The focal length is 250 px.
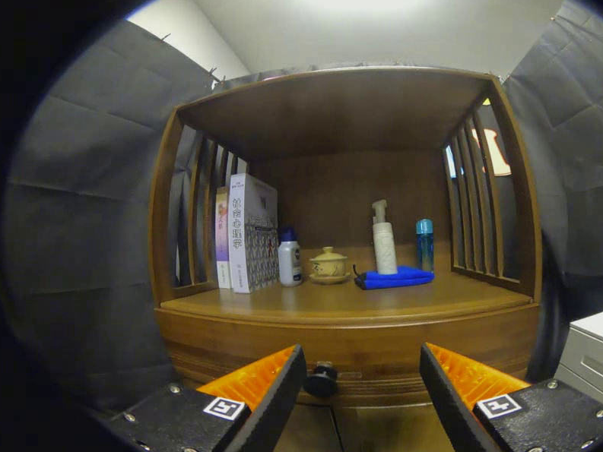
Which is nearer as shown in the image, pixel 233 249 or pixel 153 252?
pixel 153 252

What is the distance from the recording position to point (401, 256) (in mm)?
604

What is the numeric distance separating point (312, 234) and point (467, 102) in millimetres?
553

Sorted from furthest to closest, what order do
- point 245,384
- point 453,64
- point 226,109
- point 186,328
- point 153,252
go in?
1. point 453,64
2. point 226,109
3. point 153,252
4. point 186,328
5. point 245,384

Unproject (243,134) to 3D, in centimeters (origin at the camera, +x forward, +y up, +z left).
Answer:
(60.5, 27.1, 16.3)

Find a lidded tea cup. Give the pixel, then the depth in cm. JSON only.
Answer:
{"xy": [328, 265], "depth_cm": 55.1}

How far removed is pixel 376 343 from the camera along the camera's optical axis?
24.8 cm

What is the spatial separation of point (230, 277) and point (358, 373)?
36.8 centimetres

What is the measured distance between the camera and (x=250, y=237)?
20.51 inches

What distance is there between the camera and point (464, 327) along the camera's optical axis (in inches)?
8.83

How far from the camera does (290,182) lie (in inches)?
28.08

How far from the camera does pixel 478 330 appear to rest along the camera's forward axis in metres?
0.219

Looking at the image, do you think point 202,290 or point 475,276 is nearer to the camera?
point 475,276

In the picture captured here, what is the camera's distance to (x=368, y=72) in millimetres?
377

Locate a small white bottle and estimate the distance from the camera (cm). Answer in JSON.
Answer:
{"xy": [289, 258], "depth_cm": 56.4}

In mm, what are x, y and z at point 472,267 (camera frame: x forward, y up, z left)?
(445, -101, -369)

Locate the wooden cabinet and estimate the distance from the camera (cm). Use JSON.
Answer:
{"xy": [347, 339], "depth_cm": 25.8}

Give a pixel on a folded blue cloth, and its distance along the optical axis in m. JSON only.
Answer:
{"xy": [395, 277], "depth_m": 0.455}

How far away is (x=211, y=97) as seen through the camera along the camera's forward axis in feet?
1.423

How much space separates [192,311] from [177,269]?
0.621m

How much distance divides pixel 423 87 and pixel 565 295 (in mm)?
1098

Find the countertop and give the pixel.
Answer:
(340, 301)

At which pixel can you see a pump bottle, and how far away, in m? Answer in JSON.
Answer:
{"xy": [385, 238], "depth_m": 0.523}
